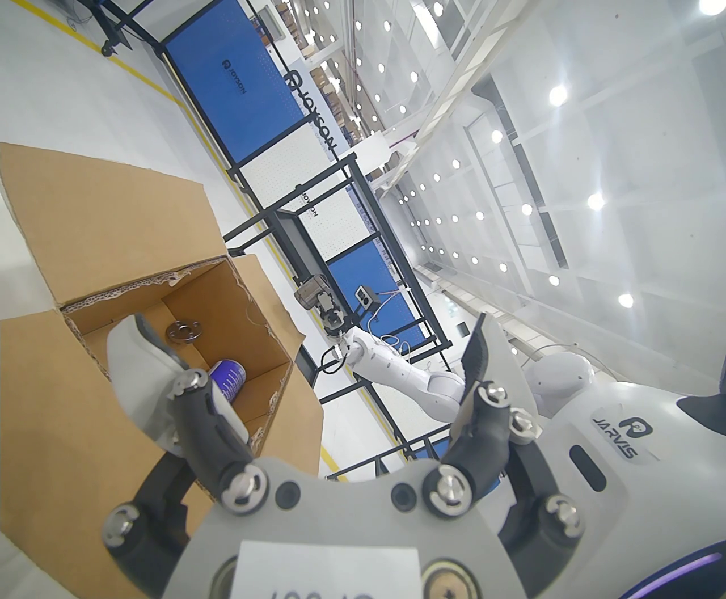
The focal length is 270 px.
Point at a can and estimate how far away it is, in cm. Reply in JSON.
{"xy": [226, 376], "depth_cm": 45.1}
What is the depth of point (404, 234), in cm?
653.6
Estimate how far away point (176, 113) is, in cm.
239.0
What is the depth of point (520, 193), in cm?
492.5
